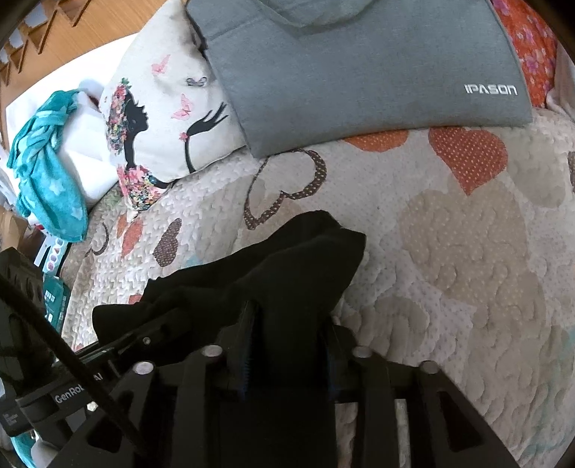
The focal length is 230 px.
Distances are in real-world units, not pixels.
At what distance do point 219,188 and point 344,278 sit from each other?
252 millimetres

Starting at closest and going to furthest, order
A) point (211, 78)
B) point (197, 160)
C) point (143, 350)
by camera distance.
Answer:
point (143, 350)
point (211, 78)
point (197, 160)

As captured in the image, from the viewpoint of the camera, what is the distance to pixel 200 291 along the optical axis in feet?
0.484

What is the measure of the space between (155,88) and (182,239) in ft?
0.823

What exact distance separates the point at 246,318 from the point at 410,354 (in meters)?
0.101

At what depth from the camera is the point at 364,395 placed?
5.3 cm

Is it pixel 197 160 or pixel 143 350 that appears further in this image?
pixel 197 160

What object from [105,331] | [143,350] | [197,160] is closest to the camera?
[143,350]

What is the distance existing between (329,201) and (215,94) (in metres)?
0.231

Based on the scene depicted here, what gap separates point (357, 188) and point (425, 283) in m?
0.105

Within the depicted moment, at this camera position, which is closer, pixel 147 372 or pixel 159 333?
pixel 147 372

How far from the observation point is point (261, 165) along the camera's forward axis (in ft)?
0.967

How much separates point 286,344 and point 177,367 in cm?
5.2

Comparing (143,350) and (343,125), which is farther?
(343,125)

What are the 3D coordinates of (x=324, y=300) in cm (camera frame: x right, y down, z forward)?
(1.8, 3.2, 10.9)

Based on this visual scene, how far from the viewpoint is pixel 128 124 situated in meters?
0.304

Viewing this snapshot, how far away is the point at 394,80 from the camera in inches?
7.19

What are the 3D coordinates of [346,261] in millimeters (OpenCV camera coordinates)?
(33, 15, 126)

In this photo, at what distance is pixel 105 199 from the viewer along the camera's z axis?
549 mm

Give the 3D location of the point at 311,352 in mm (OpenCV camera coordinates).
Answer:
(11, 54, 95)

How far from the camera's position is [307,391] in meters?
0.086

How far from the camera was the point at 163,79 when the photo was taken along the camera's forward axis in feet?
0.856

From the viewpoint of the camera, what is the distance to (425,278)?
0.132m
